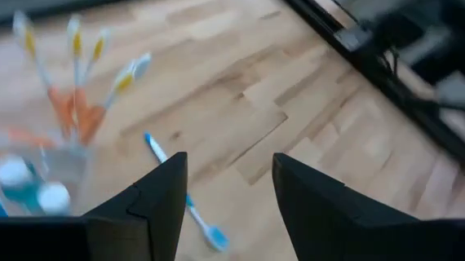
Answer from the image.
Along the tool axis, the blue toothbrush @ (217, 239) sits beyond the tool tip by 16.6 centimeters.
In the eye-in-hand camera, the up/down gap between the gripper's aim and the blue toothbrush @ (217, 239) is 20.7 centimeters down.
